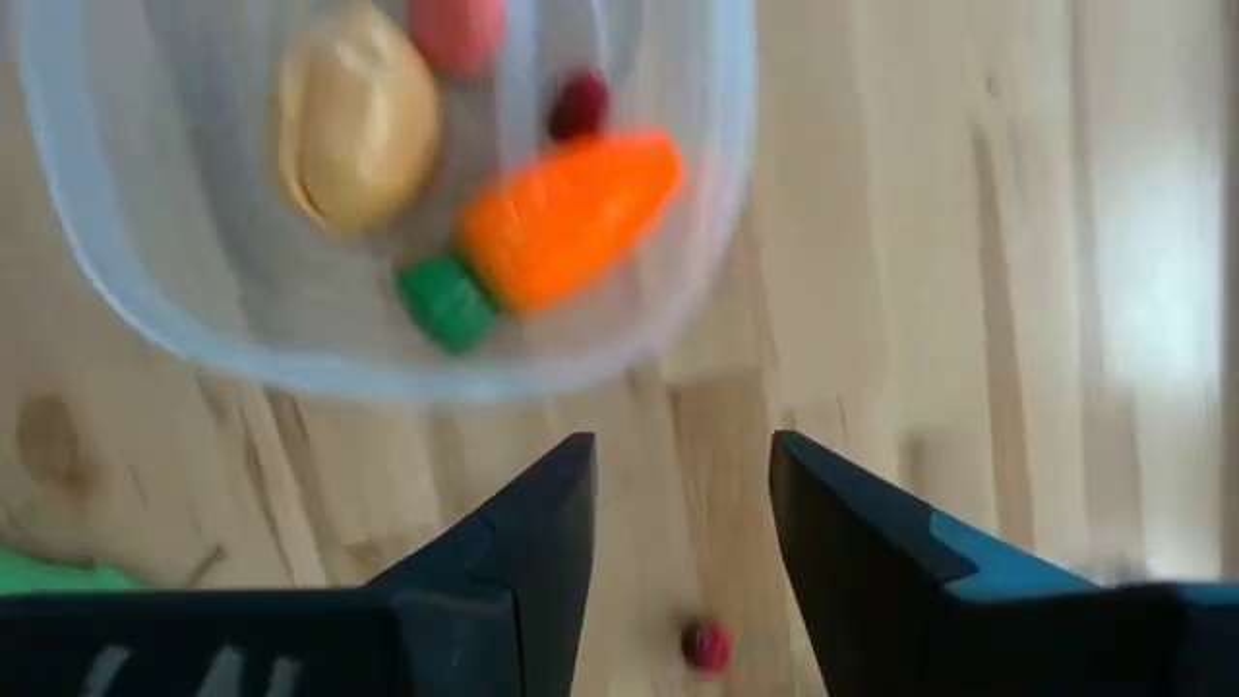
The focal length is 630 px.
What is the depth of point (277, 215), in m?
0.204
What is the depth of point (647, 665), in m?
0.258
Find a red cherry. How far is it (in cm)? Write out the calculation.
Pixel: (583, 103)
Endpoints: (558, 96), (605, 119)
Apparent span = √((605 − 558)² + (119 − 96)²) = 52 px
Actual span ≈ 1.7 cm
Depth = focal length × actual span / apparent span = 630 × 1.7 / 52 = 20.6 cm
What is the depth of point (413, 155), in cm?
17.1
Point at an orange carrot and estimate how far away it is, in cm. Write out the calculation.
Pixel: (562, 219)
Endpoints: (474, 272), (678, 160)
Apparent span = √((678 − 474)² + (272 − 160)²) = 233 px
Actual span ≈ 6.9 cm
Depth = focal length × actual span / apparent span = 630 × 6.9 / 233 = 18.7 cm
